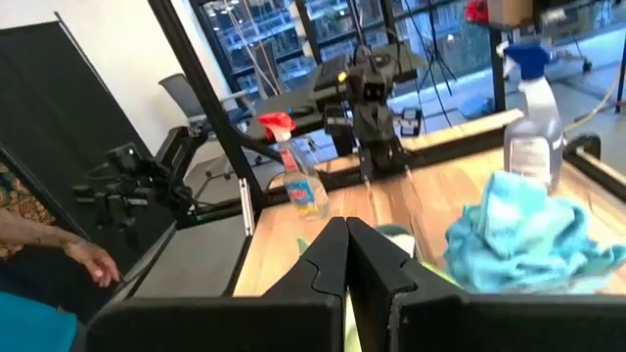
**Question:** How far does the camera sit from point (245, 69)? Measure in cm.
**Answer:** 375.7 cm

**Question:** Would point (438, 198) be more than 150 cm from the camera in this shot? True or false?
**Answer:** false

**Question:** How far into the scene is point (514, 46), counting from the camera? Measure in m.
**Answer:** 0.538 m

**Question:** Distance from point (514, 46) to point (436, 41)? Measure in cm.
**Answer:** 333.8 cm

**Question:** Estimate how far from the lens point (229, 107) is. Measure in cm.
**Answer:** 362.1 cm

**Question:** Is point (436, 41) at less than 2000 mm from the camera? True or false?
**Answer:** false

